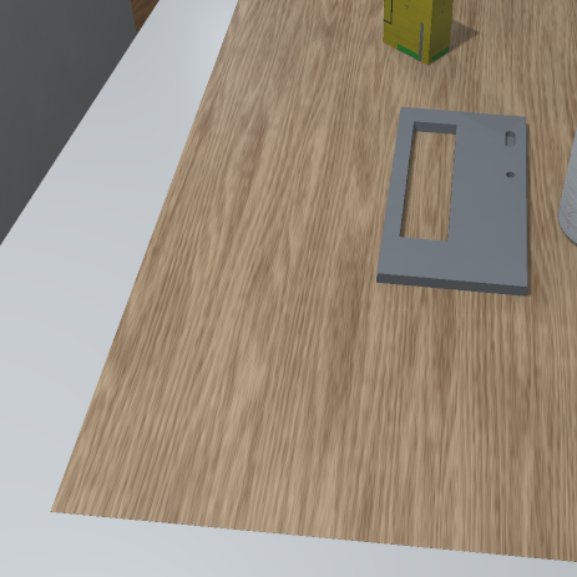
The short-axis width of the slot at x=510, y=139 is 7 mm.
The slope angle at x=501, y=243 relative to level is 0°.
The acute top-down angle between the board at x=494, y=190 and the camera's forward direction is 12°.
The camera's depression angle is 47°.
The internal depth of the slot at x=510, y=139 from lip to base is 5 mm.
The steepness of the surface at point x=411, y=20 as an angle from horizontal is 90°.
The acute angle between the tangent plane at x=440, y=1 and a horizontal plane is 90°.
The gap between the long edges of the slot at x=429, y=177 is 32 mm.
